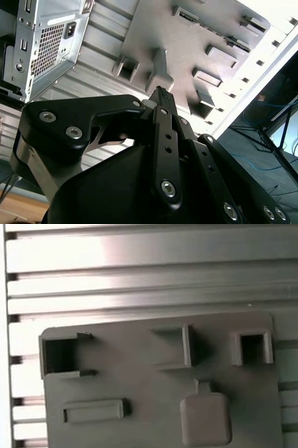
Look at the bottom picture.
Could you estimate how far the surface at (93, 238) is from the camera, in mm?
391 mm from the camera.
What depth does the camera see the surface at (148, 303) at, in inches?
Roughly 15.0 in.
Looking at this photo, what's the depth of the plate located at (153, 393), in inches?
The camera is 14.5 in from the plate located at (153, 393).
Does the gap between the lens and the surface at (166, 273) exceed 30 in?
no
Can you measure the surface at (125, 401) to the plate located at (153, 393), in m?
roughly 0.028 m
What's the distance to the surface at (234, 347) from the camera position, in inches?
I'd estimate 13.1 in.
